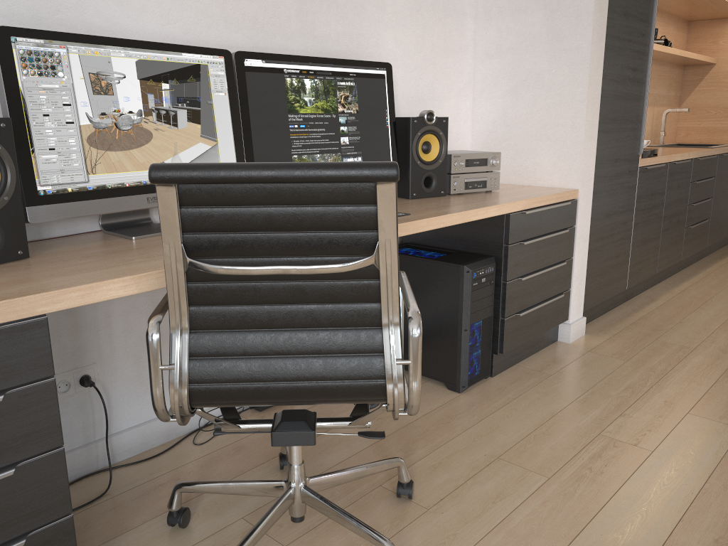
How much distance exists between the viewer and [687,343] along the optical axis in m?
3.08

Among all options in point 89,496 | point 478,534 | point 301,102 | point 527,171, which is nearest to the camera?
point 478,534

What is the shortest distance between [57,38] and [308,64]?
2.85ft

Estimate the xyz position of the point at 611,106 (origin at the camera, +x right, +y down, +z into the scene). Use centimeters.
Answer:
(119, -80, 304)

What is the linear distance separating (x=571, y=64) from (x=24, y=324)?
8.22 ft

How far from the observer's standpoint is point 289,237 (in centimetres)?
127

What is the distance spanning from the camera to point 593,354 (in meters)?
2.94

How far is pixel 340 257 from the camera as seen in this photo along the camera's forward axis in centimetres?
130

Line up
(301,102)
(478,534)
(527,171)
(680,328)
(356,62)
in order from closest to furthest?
(478,534) < (301,102) < (356,62) < (527,171) < (680,328)

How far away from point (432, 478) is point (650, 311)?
2.22m

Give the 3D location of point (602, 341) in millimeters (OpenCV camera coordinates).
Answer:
(1174, 338, 3102)

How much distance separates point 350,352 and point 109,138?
895 millimetres

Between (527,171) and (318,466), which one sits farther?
(527,171)

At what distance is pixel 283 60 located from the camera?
214cm

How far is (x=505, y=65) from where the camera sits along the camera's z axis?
3057 mm

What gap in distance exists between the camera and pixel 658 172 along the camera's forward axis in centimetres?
370

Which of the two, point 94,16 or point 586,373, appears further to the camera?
point 586,373

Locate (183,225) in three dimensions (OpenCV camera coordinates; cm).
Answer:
(-35, -9, 124)

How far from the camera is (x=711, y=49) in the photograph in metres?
5.37

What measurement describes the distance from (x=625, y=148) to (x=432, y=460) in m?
2.09

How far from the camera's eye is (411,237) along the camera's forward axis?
2833 millimetres

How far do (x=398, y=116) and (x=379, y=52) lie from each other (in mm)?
292
